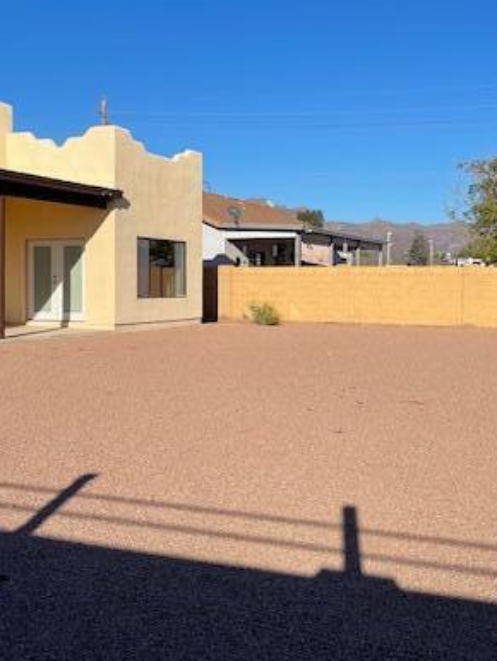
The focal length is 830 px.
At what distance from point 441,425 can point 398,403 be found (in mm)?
1596

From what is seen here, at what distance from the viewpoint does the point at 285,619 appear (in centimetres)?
397

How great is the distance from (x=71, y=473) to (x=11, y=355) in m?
9.28

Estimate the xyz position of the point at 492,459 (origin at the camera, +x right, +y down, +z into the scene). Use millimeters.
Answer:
(2172, 1151, 7304)

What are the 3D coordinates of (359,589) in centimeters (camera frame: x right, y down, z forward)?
(58, 135, 434)

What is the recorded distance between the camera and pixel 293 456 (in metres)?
7.38

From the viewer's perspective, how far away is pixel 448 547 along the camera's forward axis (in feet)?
16.4

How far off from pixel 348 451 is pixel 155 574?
11.1 ft

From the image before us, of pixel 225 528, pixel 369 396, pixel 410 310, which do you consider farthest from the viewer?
pixel 410 310

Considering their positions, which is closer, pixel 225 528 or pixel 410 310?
pixel 225 528

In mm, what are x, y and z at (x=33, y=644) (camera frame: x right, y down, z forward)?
(-929, 1363, 3718)

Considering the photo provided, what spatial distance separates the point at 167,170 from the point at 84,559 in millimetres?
19527

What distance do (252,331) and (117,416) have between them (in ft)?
46.3

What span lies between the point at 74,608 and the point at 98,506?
173cm

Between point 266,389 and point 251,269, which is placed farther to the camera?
point 251,269

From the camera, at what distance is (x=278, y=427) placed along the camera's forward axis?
346 inches

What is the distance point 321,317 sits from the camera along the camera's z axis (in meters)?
27.5

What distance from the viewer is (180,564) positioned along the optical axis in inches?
186

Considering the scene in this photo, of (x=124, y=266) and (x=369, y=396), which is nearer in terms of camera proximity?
(x=369, y=396)

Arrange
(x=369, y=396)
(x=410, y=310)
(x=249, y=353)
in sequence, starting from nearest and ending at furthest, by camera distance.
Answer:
(x=369, y=396), (x=249, y=353), (x=410, y=310)

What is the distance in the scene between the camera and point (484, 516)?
5.59 metres

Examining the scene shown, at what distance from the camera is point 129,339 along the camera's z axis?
763 inches

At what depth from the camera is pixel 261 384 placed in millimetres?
12232
